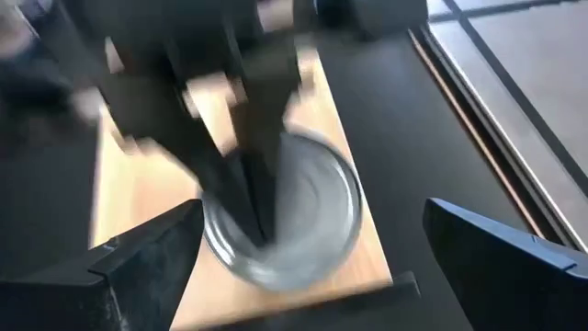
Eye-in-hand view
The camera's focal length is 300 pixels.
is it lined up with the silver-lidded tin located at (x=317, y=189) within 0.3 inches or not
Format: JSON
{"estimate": false}
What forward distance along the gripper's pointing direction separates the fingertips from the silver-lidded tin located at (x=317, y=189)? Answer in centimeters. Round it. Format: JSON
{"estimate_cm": 6}
